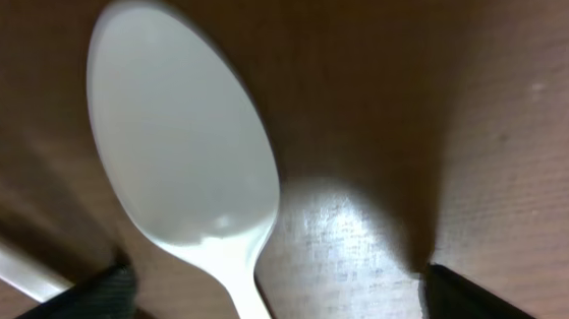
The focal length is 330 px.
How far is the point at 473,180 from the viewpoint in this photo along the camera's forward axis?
3.29 inches

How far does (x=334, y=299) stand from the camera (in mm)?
101

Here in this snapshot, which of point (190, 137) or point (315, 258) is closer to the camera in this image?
point (190, 137)

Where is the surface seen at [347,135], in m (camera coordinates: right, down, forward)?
(0.014, -0.005, 0.075)

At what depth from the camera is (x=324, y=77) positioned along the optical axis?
0.068 meters

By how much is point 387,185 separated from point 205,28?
0.179 ft

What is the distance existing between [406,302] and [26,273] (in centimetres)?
11.0

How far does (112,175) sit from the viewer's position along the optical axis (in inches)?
2.96

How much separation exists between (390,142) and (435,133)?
0.034 ft

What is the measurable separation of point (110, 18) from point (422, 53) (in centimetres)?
6.1

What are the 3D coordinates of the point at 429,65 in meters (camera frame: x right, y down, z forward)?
(0.029, -0.019, 0.069)

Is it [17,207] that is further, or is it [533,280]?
[533,280]

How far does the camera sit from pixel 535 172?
83 millimetres

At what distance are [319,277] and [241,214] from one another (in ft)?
0.110

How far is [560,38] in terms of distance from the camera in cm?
6.8

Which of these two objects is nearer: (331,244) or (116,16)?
(116,16)

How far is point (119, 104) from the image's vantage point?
67 mm

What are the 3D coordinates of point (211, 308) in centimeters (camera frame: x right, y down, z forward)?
(-2.3, 4.6, 10.0)

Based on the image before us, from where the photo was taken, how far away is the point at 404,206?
0.086m

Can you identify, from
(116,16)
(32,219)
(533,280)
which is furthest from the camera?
(533,280)

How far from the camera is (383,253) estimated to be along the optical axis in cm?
9.3

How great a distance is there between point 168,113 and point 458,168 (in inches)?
2.71

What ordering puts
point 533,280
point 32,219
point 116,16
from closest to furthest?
1. point 116,16
2. point 32,219
3. point 533,280
